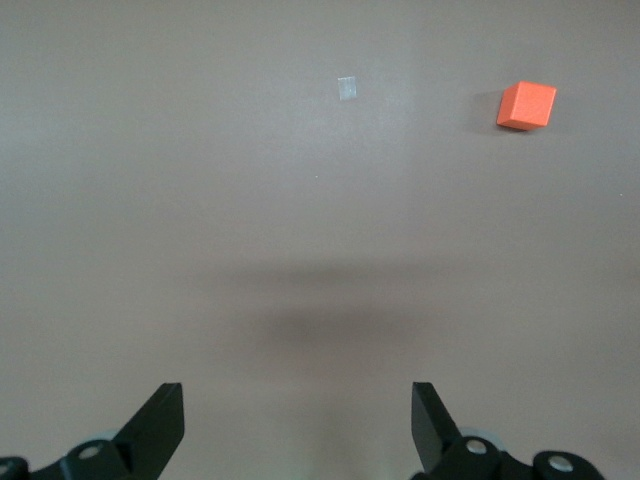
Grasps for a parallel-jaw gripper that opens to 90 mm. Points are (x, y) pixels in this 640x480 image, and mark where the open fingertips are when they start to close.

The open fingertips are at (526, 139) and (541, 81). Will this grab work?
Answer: Yes

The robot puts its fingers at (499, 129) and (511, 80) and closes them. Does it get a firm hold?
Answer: Yes

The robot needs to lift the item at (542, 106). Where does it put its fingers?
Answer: [[518, 140], [521, 74]]

